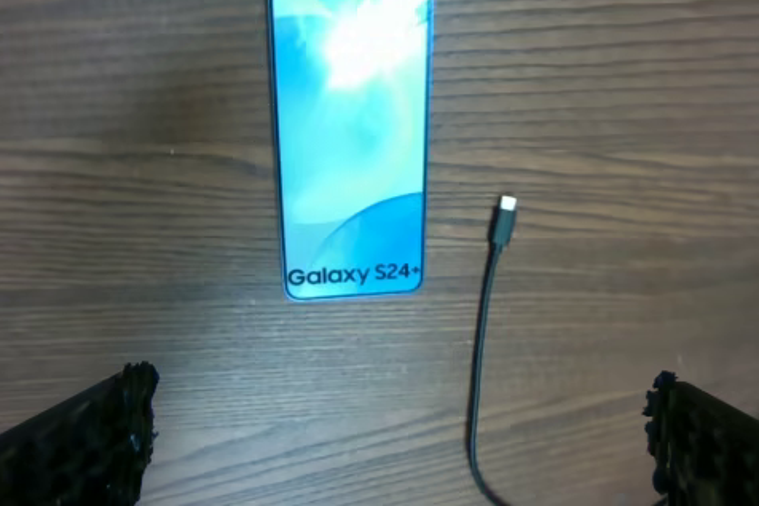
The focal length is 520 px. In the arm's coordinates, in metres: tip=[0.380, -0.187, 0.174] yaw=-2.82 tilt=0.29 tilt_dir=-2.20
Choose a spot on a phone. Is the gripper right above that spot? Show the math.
Phone: pixel (350, 21)
Where the gripper would land: (325, 188)
Gap right in the image: about 0.014 m
Gap up in the image: about 0.079 m
Image right, in the arm's axes = (cos(yaw), sin(yaw)) = (cos(-2.82), sin(-2.82)) = (-0.949, -0.316)
Image up, in the arm's axes = (-sin(yaw), cos(yaw)) = (0.316, -0.949)
Move = gap right * image right + gap up * image up = 0.014 * (-0.949, -0.316) + 0.079 * (0.316, -0.949) = (0.012, -0.079) m
New position = tip + move = (0.380, -0.187) + (0.012, -0.079) = (0.392, -0.266) m
Distance to move = sqrt(0.012^2 + (-0.079)^2) = 0.080 m
Lined up (within 0.02 m)? 0.080 >= 0.02, so no
